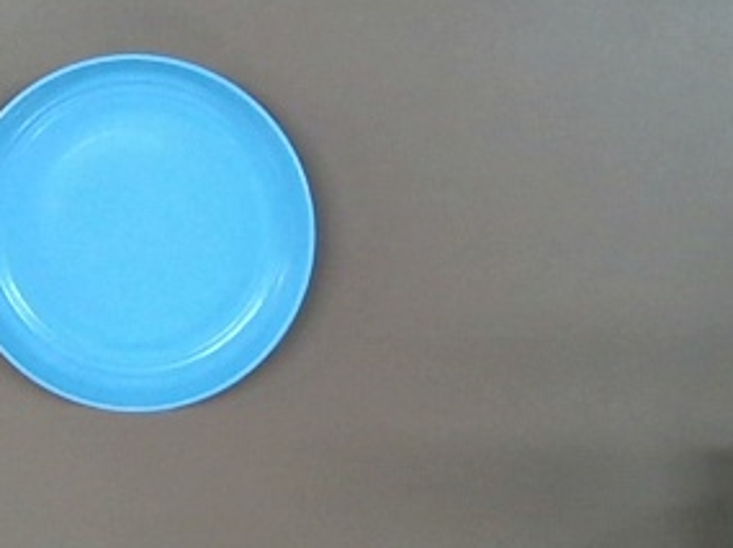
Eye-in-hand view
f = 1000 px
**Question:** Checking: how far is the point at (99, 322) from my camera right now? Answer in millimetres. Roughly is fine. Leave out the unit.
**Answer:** 557

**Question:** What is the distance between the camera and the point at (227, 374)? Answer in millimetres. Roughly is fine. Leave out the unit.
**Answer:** 564

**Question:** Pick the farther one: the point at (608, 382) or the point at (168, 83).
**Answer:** point at (608, 382)

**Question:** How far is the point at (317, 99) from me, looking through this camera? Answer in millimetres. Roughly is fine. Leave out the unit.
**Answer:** 565

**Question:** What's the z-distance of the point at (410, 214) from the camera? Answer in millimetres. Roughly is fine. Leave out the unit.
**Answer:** 585

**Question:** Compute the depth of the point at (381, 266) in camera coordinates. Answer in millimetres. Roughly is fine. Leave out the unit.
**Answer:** 588

